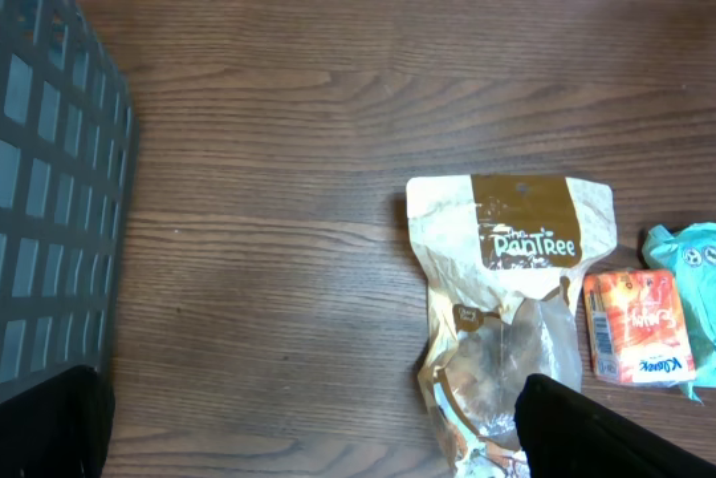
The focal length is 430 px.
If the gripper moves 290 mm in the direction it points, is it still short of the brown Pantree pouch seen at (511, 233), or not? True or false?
False
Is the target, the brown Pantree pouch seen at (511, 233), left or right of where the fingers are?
Right
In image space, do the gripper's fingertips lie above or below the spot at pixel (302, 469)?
Above
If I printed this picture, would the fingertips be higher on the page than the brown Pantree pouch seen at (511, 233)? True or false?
False
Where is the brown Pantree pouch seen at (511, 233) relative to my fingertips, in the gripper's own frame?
Right: 128 mm, then down: 44 mm, then forward: 178 mm
